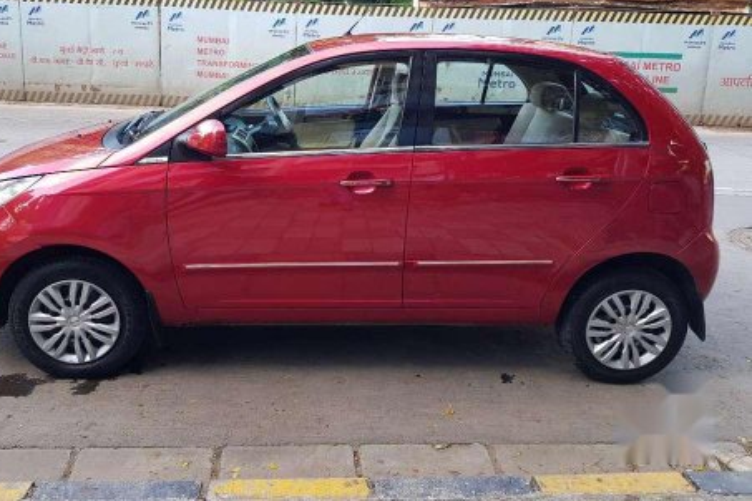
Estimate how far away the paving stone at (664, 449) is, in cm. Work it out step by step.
Edges: (625, 454), (711, 454)
Real size ≈ 37.1 cm
Apparent size = 711 - 625 = 86 px
Focal length ≈ 780 px
Depth = focal length * real size / apparent size = 780 * 37.1 / 86 = 336.5 cm
